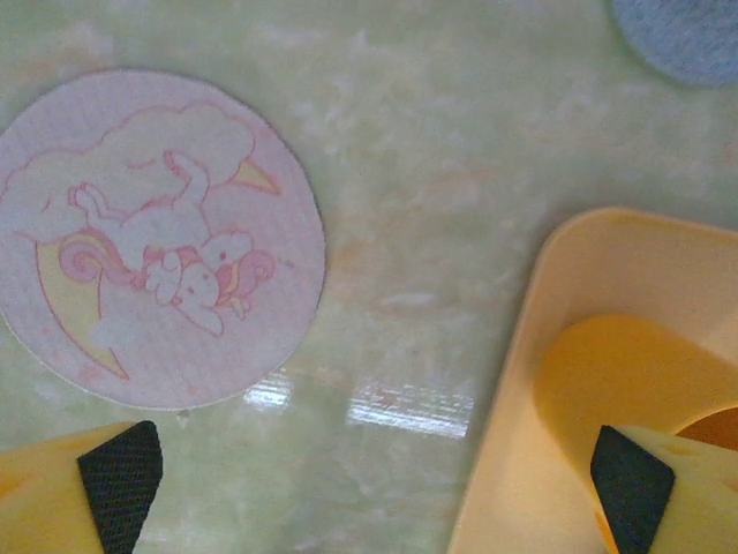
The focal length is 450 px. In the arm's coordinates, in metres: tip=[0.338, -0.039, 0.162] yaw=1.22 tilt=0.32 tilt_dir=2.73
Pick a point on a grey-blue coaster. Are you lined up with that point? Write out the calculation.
Grey-blue coaster: at (685, 37)
Where the gripper would land: (370, 280)
Offset right in the image ≈ 0.146 m
Offset up in the image ≈ 0.118 m
Image right, in the arm's axes = (cos(yaw), sin(yaw)) = (cos(1.22), sin(1.22)) = (0.344, 0.939)
Image up, in the arm's axes = (-sin(yaw), cos(yaw)) = (-0.939, 0.344)
Move = offset right × image right + offset up × image up = 0.146 × (0.344, 0.939) + 0.118 × (-0.939, 0.344) = (-0.061, 0.178) m
New position = tip + move = (0.338, -0.039) + (-0.061, 0.178) = (0.277, 0.139) m
Length of the move = √((-0.061)² + 0.178²) = 0.188 m
Lined up (within 0.02 m)? 0.188 ≥ 0.02, so no
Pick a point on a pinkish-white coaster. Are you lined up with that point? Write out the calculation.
Pinkish-white coaster: at (163, 245)
Where the gripper would land: (370, 280)
Offset right in the image ≈ -0.109 m
Offset up in the image ≈ 0.019 m
Image right, in the arm's axes = (cos(yaw), sin(yaw)) = (cos(1.22), sin(1.22)) = (0.344, 0.939)
Image up, in the arm's axes = (-sin(yaw), cos(yaw)) = (-0.939, 0.344)
Move = offset right × image right + offset up × image up = -0.109 × (0.344, 0.939) + 0.019 × (-0.939, 0.344) = (-0.055, -0.096) m
New position = tip + move = (0.338, -0.039) + (-0.055, -0.096) = (0.283, -0.135) m
Length of the move = √((-0.055)² + (-0.096)²) = 0.111 m
Lined up (within 0.02 m)? 0.111 ≥ 0.02, so no
